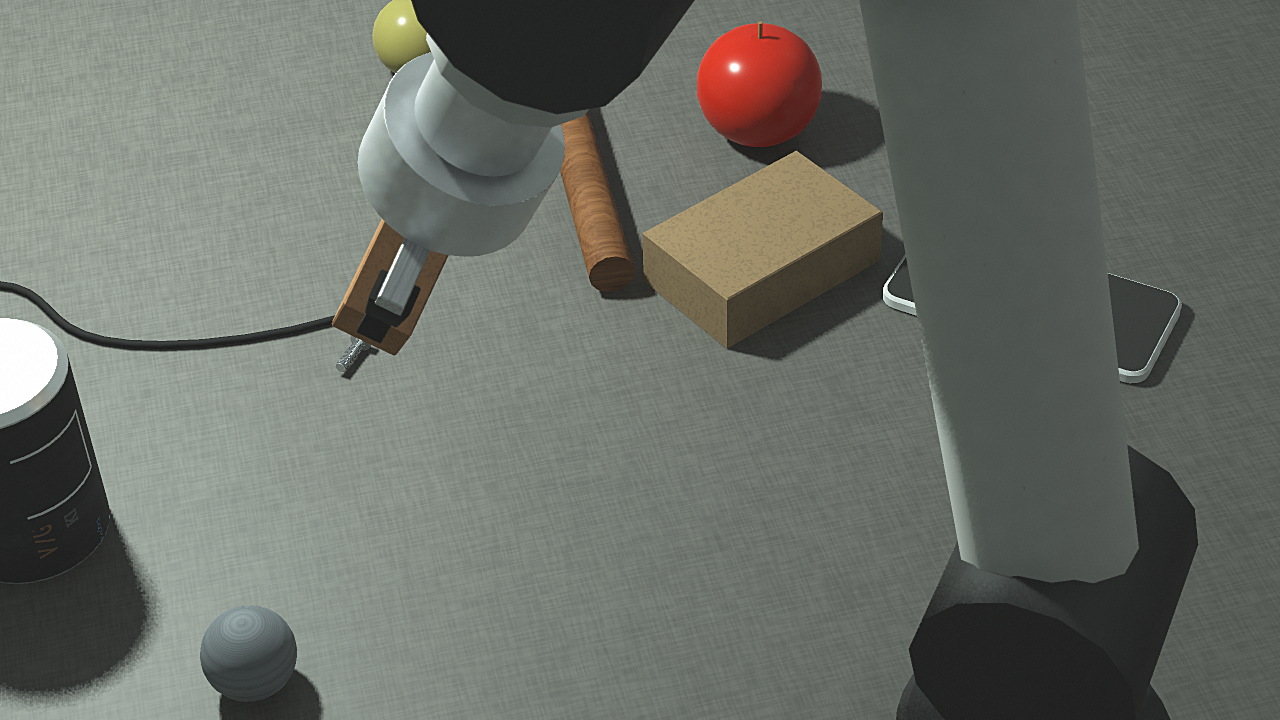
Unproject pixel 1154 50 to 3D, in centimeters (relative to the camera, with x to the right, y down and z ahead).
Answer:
(30.9, -18.6, 135.5)

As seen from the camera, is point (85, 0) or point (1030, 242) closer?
point (1030, 242)

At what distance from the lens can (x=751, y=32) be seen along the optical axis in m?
1.267

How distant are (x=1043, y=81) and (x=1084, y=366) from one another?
4.69 inches

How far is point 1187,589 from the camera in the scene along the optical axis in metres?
1.048

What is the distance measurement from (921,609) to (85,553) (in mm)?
396

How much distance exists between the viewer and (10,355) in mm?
1023

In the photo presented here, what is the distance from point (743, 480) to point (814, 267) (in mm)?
139

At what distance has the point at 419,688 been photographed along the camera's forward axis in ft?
3.339

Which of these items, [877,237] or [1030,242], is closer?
[1030,242]

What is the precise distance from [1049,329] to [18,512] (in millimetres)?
506

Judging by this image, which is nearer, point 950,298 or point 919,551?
point 950,298

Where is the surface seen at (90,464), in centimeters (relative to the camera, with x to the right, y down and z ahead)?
(-25.8, 4.9, 105.8)

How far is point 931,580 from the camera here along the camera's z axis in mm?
1056

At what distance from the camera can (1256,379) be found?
3.768 ft

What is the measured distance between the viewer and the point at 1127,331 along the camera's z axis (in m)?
1.165

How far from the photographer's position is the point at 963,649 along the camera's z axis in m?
0.859

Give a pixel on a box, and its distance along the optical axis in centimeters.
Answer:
[761,248], 117.8 centimeters
